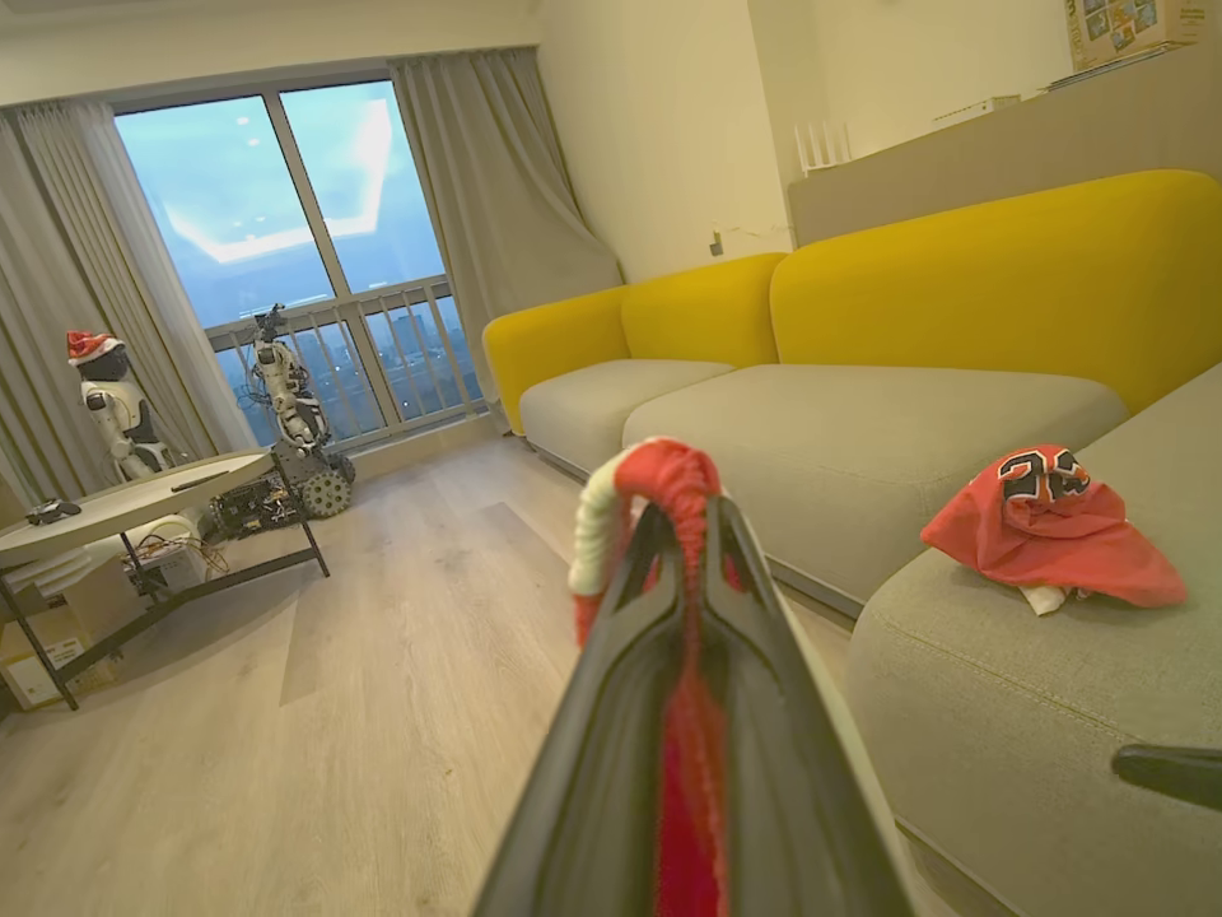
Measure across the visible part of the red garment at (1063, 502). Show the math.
Real span ≈ 11.0 cm
Endpoints: (1050, 585), (1072, 454)
Span in pixels = √((1072 - 1050)² + (585 - 454)²) = 133 px
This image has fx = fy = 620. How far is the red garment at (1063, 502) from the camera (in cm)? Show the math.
Depth = focal length · real span / span in pixels = 620 · 11.0 / 133 = 51.3 cm
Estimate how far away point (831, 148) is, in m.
2.302
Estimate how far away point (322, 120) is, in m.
3.290
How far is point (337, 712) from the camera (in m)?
1.291
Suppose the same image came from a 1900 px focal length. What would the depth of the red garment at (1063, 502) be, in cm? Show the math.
Depth = focal length · real span / span in pixels = 1900 · 11.0 / 133 = 157.1 cm
